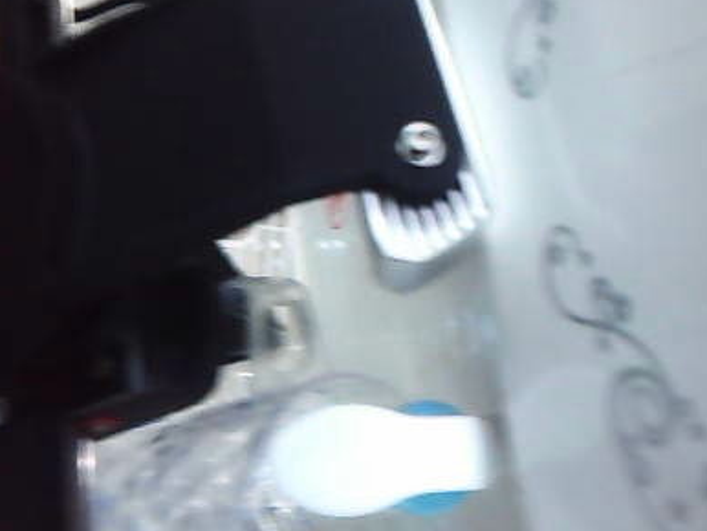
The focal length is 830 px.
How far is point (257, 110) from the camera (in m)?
0.144
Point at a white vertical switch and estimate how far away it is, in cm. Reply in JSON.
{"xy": [356, 458], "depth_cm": 15.8}
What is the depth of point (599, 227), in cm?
13.5
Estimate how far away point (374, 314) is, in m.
0.325
